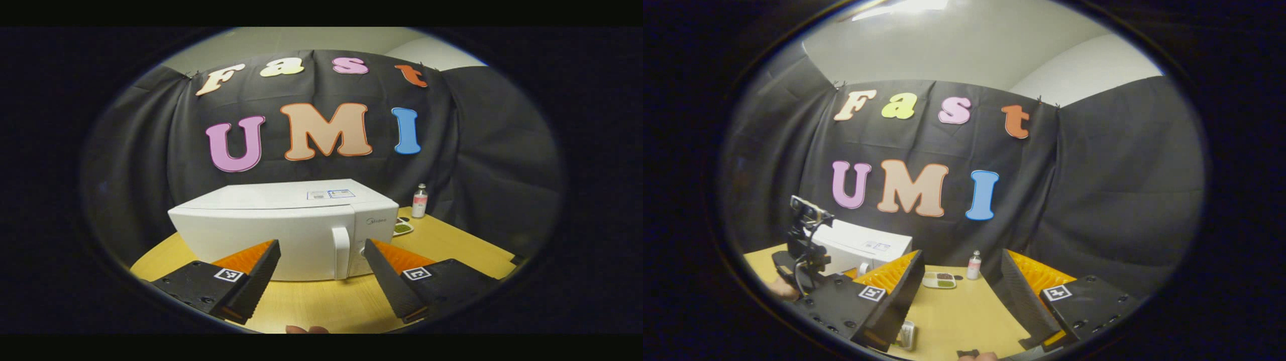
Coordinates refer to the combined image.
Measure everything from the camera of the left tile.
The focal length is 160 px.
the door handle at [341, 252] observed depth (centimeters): 20.7
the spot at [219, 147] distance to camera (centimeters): 59.4
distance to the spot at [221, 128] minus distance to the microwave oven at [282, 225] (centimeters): 36.4
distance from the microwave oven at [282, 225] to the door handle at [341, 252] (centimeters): 9.4
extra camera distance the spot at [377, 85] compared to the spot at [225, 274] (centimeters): 51.1
